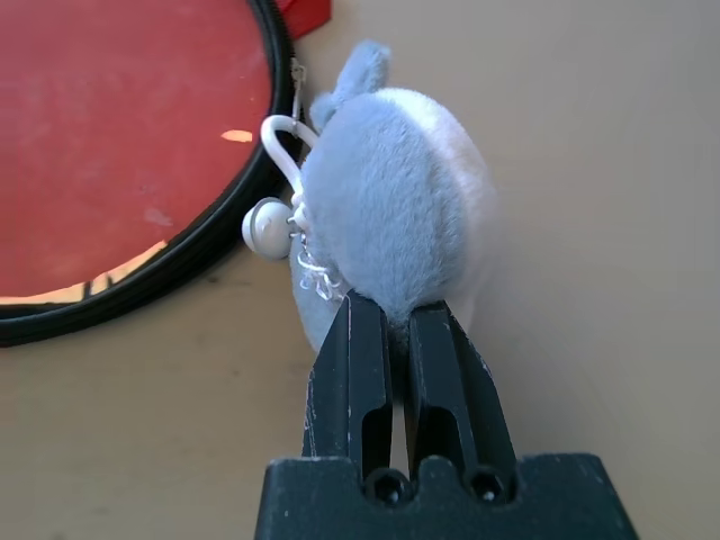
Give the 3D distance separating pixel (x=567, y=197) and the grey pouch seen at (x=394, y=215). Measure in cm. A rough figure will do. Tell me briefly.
My estimate is 13 cm.
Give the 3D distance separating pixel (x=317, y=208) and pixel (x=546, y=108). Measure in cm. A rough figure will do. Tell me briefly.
My estimate is 15 cm.
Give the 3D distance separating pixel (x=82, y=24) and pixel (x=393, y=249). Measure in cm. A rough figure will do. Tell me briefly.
My estimate is 16 cm.
